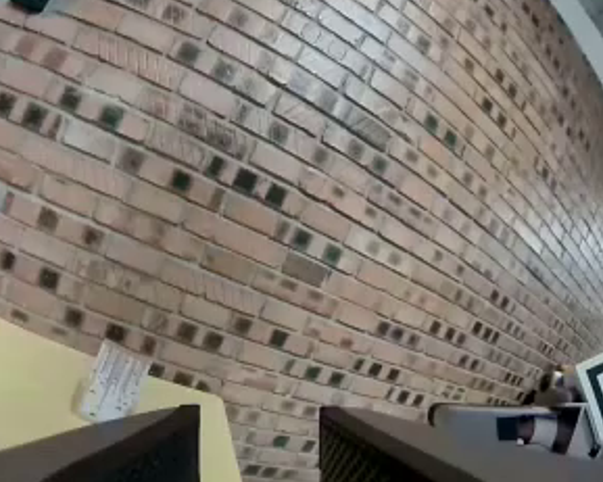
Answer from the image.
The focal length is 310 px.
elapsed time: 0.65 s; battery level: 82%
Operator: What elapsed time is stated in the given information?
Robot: The stated elapsed time is 0.65 s.
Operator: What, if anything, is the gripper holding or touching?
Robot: Nothing visible.
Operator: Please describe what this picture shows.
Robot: The picture shows a brick wall seen through a wide-angle lens, with a pale yellow surface bearing a white object at the lower left, two dark gripper fingers along the bottom edge, and several items at the lower right.
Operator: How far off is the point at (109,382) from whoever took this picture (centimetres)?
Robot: 44.3 centimetres
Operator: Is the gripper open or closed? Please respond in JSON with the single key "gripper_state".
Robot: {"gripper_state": "open"}
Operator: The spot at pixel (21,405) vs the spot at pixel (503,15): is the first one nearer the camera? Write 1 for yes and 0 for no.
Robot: 1
